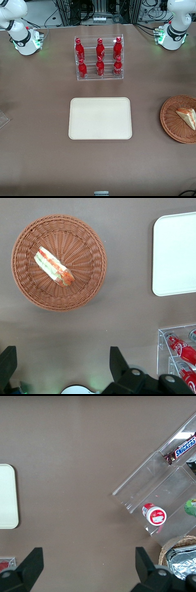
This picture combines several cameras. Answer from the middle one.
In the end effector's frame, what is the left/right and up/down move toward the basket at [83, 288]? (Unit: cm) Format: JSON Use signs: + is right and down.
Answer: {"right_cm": 3.9, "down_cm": -2.1}
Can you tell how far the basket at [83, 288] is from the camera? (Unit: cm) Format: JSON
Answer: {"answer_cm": 54.9}
